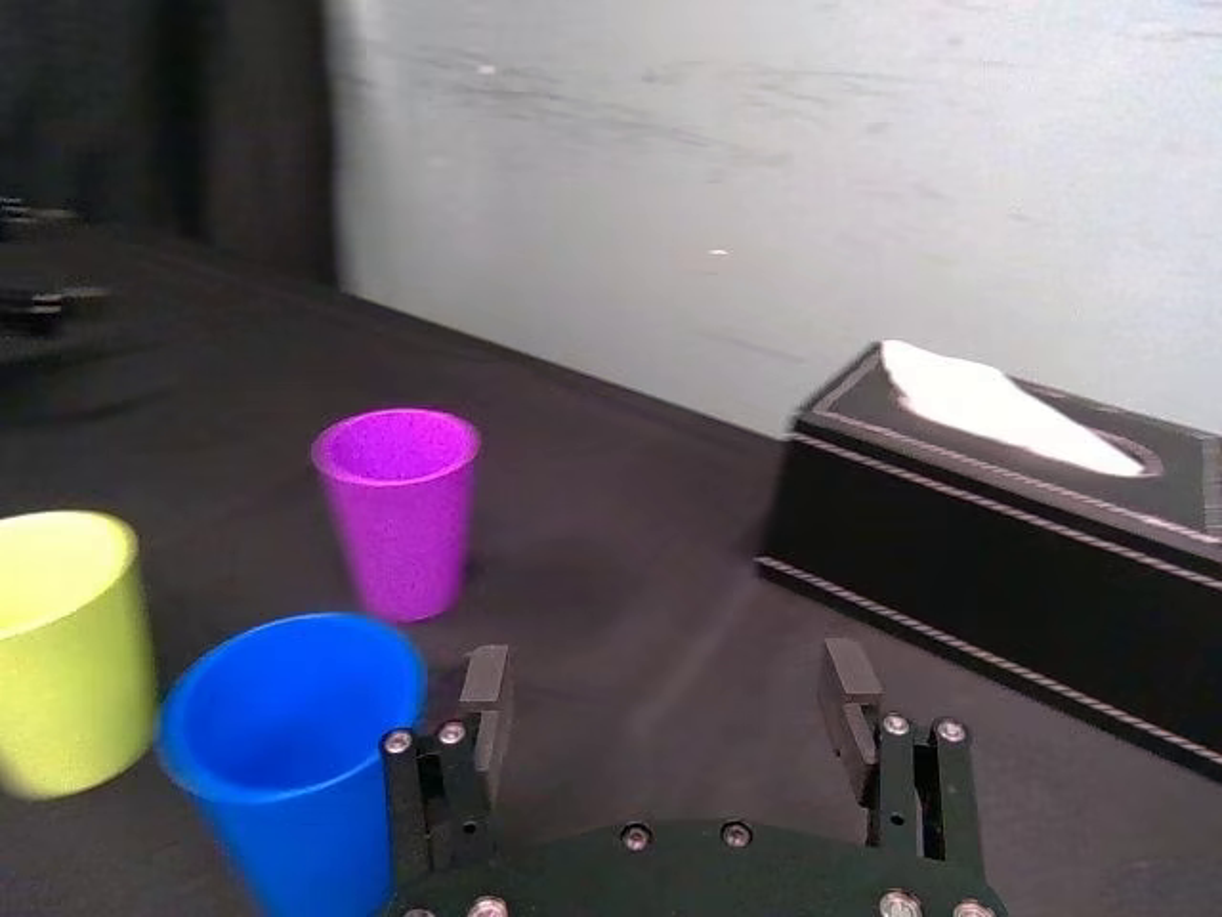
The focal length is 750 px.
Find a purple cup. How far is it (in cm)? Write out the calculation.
Position in the image: (405, 453)
Edge pixels: (395, 409), (395, 619)
Apparent size = 619 - 409 = 210 px
Real size ≈ 9.6 cm
Depth = focal length * real size / apparent size = 750 * 9.6 / 210 = 34.3 cm
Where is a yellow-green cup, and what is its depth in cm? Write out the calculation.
Position in the image: (79, 686)
Edge pixels: (78, 512), (78, 789)
Apparent size = 789 - 512 = 277 px
Real size ≈ 9.5 cm
Depth = focal length * real size / apparent size = 750 * 9.5 / 277 = 25.7 cm
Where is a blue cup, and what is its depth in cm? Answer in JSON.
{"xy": [273, 725], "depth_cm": 22.8}
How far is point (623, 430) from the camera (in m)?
0.51
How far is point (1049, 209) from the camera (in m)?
0.59
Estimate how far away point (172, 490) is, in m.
0.42
